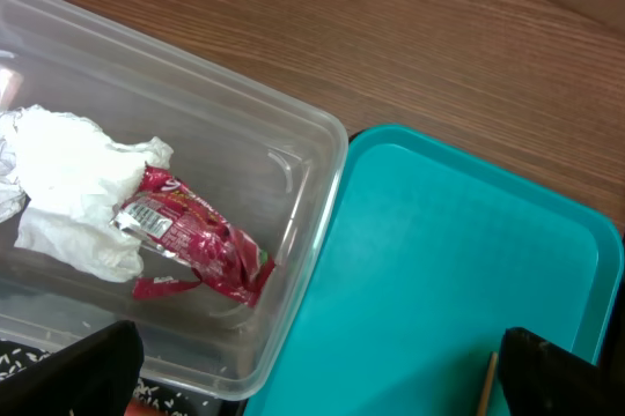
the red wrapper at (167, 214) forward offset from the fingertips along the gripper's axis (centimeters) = 15.2
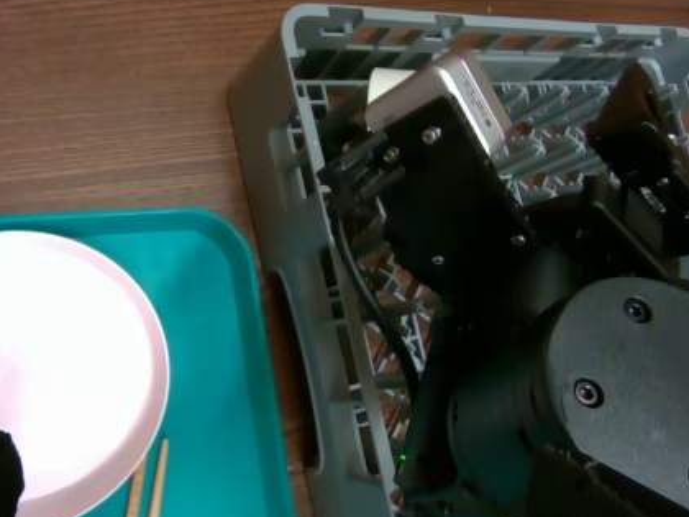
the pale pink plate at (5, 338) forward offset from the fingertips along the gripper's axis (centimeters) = 21.8
